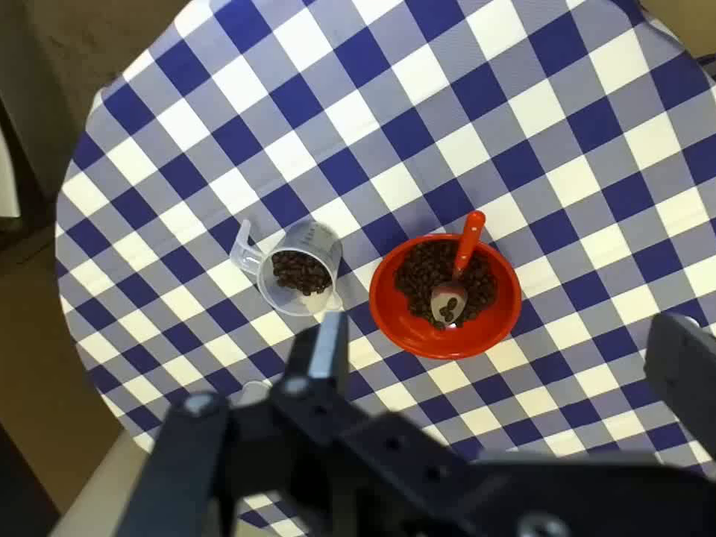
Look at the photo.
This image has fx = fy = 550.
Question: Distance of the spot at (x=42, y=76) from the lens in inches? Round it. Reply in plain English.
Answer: The spot at (x=42, y=76) sits 56 inches from the camera.

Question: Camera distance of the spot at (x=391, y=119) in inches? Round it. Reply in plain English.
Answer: The distance from the camera to the spot at (x=391, y=119) comes out to 22 inches.

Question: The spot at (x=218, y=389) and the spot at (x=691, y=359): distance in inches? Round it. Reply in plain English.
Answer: The distance separating the spot at (x=218, y=389) and the spot at (x=691, y=359) is roughly 29 inches.

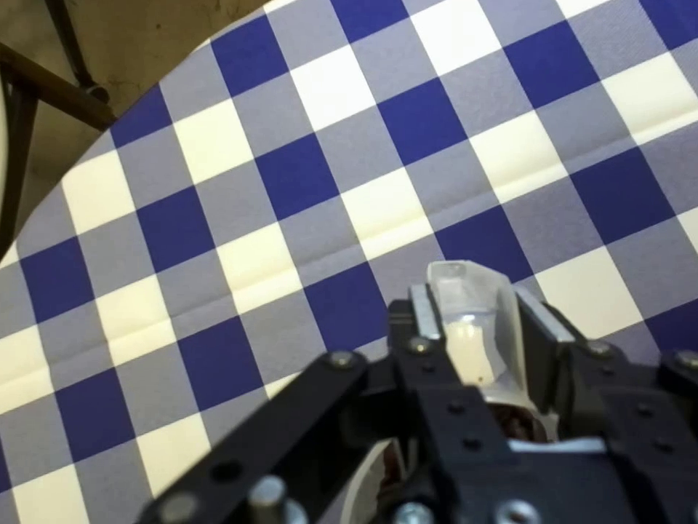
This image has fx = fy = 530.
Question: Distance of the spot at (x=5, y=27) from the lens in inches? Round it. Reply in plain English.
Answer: The spot at (x=5, y=27) sits 49 inches from the camera.

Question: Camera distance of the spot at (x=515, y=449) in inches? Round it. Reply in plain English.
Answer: The distance from the camera to the spot at (x=515, y=449) comes out to 4 inches.

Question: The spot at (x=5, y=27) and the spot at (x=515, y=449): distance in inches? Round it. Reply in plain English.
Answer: The distance separating the spot at (x=5, y=27) and the spot at (x=515, y=449) is roughly 60 inches.

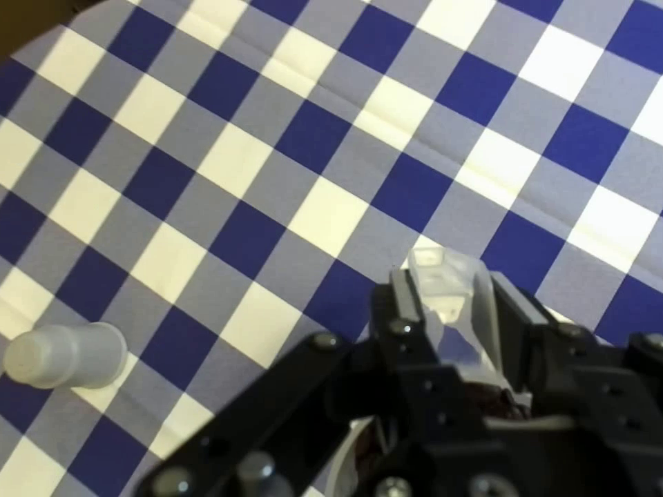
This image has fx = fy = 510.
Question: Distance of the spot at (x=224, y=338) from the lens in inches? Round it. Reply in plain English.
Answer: The spot at (x=224, y=338) sits 14 inches from the camera.

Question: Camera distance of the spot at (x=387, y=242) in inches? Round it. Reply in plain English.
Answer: The distance from the camera to the spot at (x=387, y=242) comes out to 13 inches.

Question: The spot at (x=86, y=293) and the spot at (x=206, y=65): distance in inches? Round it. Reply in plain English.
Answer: The distance separating the spot at (x=86, y=293) and the spot at (x=206, y=65) is roughly 7 inches.

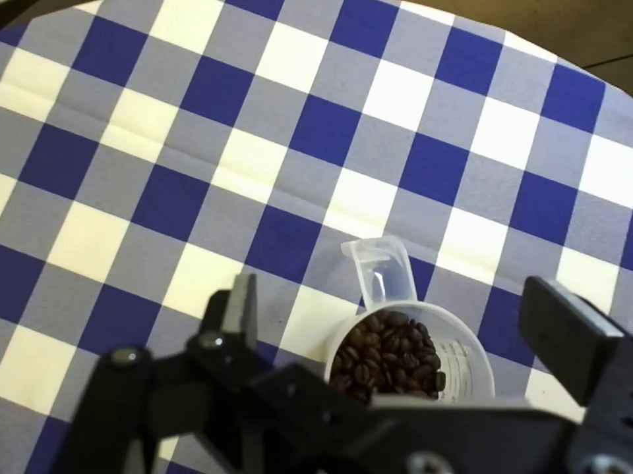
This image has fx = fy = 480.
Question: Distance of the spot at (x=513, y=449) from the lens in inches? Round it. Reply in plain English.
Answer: The spot at (x=513, y=449) sits 3 inches from the camera.

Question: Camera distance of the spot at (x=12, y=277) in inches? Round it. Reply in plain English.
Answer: The distance from the camera to the spot at (x=12, y=277) comes out to 12 inches.

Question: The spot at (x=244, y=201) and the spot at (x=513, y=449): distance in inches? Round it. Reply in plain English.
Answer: The distance separating the spot at (x=244, y=201) and the spot at (x=513, y=449) is roughly 10 inches.

